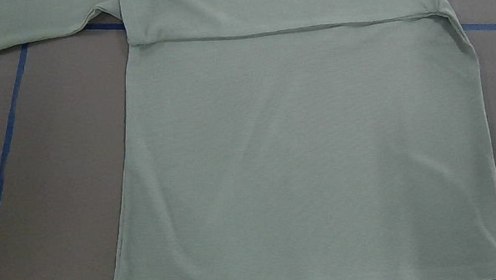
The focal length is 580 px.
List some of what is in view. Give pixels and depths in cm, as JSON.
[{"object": "olive green long-sleeve shirt", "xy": [300, 117], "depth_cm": 85.0}]
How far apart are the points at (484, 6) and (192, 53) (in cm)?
46.1
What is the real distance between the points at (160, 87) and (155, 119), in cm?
4.9
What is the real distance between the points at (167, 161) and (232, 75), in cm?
15.7
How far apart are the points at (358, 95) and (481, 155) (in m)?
0.19
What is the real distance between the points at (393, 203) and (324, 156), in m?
0.11
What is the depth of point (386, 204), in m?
0.80
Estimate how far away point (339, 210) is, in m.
0.80
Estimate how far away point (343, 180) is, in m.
0.81
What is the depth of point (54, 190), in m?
0.81
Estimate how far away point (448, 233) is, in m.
0.79
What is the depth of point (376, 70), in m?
0.87
